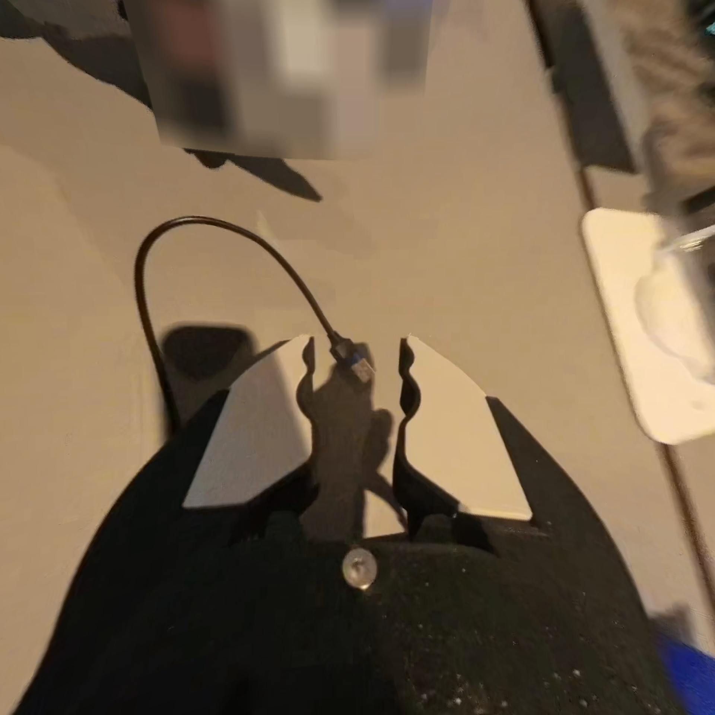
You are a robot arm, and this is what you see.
Q1. Which object has the greater depth, the spot at pixel (x=439, y=244) or the spot at pixel (x=671, y=117)?
[A] the spot at pixel (x=439, y=244)
[B] the spot at pixel (x=671, y=117)
A1. B

Q2. Do you think the spot at pixel (x=91, y=6) or the spot at pixel (x=486, y=491) is closer to the camera?
[A] the spot at pixel (x=486, y=491)
[B] the spot at pixel (x=91, y=6)
A2. A

Q3. Tell me the distance from the viewpoint to the spot at pixel (x=400, y=272).
[A] 11 cm
[B] 21 cm
[C] 5 cm
[D] 43 cm
A3. B

Q4. in the picture how much farther away the spot at pixel (x=699, y=96) is than the spot at pixel (x=275, y=179)
[A] 224 cm
[B] 377 cm
[C] 80 cm
[D] 134 cm
A4. A

Q5. Estimate how far the spot at pixel (x=486, y=491) lies from the spot at pixel (x=699, y=96) in the physical scene.
[A] 423 cm
[B] 873 cm
A5. A

